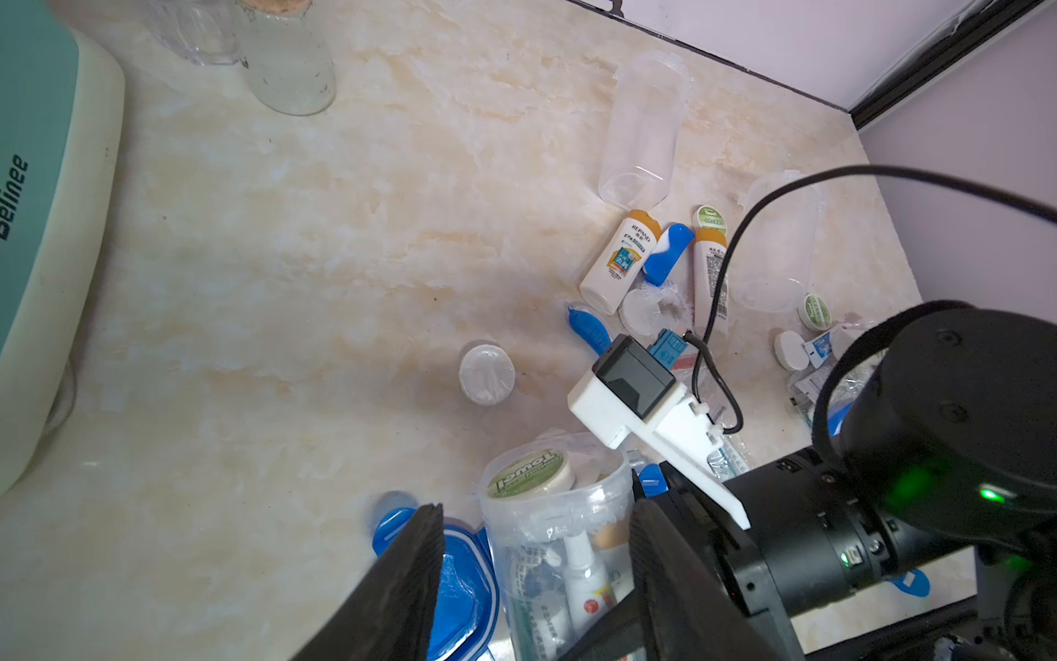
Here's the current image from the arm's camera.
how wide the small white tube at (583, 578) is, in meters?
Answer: 0.019 m
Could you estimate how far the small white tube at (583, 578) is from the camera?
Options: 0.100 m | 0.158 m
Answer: 0.158 m
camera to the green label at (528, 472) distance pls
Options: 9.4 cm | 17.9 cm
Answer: 17.9 cm
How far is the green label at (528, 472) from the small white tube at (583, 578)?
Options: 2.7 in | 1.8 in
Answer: 1.8 in
